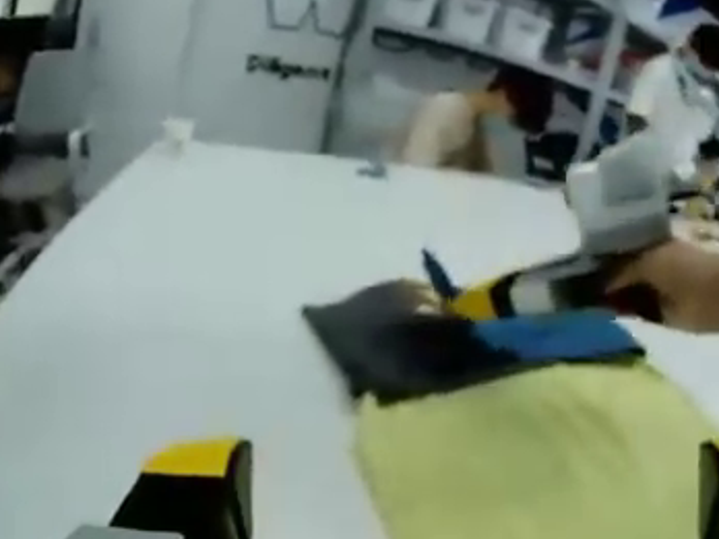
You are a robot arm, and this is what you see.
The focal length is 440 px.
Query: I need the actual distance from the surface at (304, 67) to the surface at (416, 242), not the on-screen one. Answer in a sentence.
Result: It comes to 225.1 cm.
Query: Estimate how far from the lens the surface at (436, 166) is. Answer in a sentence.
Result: I'd say 143.1 cm.
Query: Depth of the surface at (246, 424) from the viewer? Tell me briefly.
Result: 30.1 cm from the camera.
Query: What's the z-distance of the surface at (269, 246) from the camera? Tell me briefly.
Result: Approximately 57.6 cm.
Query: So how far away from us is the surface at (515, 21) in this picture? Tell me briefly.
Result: Around 204.2 cm.
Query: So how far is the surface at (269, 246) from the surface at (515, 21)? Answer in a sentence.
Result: The distance is about 219.2 cm.
